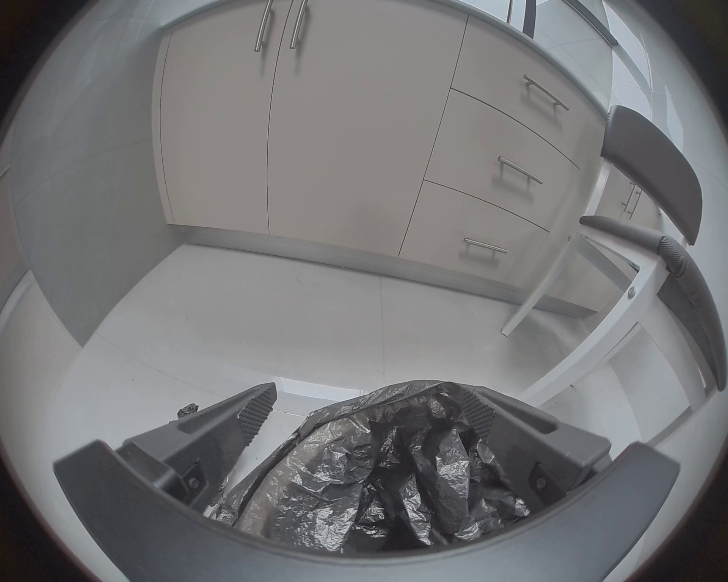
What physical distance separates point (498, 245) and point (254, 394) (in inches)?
25.43

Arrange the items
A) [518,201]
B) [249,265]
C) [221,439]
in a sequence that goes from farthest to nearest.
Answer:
[249,265], [518,201], [221,439]

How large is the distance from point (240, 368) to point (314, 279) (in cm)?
32.6

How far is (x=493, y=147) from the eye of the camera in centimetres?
34.1

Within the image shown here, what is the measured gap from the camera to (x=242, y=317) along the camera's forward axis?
0.422m

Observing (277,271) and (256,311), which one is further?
(277,271)

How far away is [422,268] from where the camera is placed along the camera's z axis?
63.9 cm

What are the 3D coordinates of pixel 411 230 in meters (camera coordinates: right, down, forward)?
(0.126, -0.162, 0.499)

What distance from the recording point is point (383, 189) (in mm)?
434

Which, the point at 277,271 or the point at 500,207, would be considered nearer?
the point at 500,207

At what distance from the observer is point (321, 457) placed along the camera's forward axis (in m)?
0.081

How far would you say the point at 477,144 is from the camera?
343 mm

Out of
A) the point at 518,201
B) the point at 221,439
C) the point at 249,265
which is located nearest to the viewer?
the point at 221,439

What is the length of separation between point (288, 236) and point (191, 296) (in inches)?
12.57

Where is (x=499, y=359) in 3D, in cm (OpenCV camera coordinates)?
(38.8, 19.5, 47.3)

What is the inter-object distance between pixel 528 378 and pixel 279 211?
2.759 feet

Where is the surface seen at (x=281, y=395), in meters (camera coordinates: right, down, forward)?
(-0.149, 0.190, 0.316)

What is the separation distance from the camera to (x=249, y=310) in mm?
442

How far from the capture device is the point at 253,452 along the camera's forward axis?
0.229 m

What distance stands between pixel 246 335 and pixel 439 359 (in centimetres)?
45.3

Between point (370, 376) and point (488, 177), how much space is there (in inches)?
21.29

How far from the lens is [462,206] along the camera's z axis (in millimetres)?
446

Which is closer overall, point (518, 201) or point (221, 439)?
point (221, 439)
